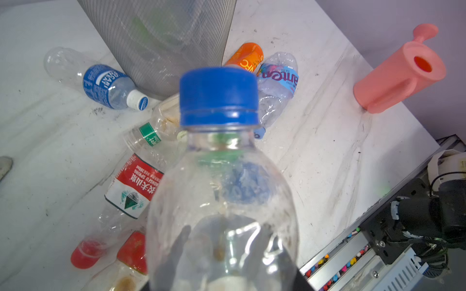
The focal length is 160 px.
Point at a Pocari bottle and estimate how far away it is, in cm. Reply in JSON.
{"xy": [109, 87], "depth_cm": 26.7}
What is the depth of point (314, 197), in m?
0.321
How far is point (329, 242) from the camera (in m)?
0.297
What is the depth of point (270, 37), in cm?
45.6
